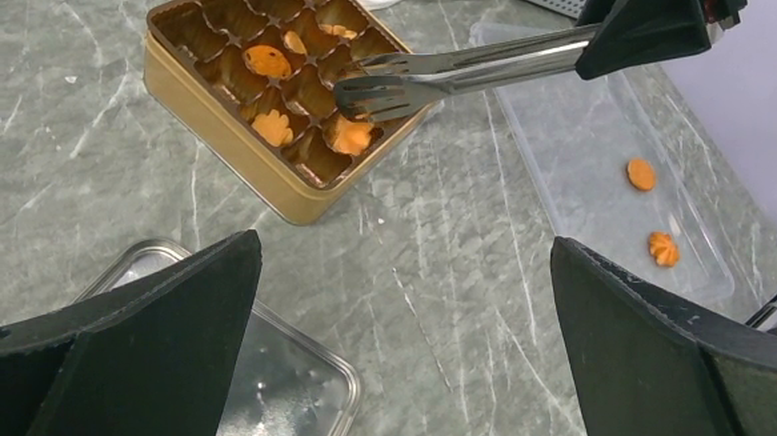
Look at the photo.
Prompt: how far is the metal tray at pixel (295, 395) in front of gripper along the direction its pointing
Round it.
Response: 3 cm forward.

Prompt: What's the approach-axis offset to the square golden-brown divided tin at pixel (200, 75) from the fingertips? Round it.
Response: About 23 cm along the axis.

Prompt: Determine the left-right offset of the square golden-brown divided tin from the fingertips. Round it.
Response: Probably 17 cm left.

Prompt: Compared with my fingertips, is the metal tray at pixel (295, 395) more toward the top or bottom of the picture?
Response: The metal tray at pixel (295, 395) is nearer the bottom of the picture than the fingertips.

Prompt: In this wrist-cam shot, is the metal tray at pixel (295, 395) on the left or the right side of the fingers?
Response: Left for the metal tray at pixel (295, 395).

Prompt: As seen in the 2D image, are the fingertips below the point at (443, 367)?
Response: No.

